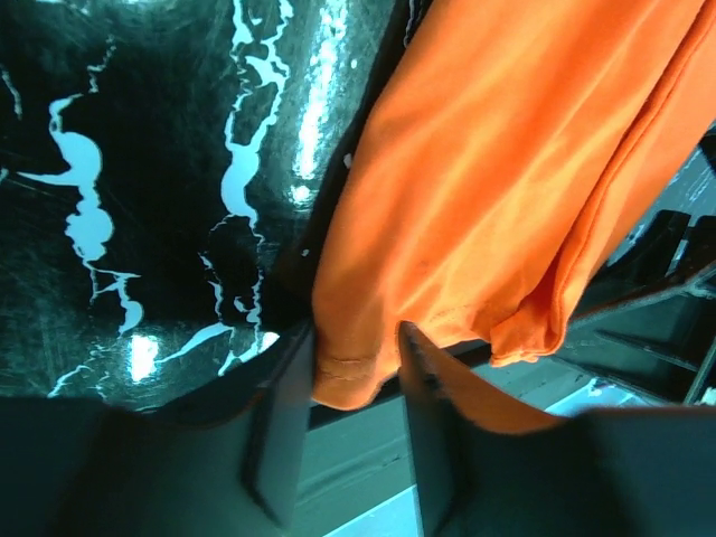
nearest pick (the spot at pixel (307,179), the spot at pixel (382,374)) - the spot at pixel (307,179)
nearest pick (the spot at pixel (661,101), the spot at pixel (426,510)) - the spot at pixel (426,510)
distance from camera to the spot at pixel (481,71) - 11.7 cm
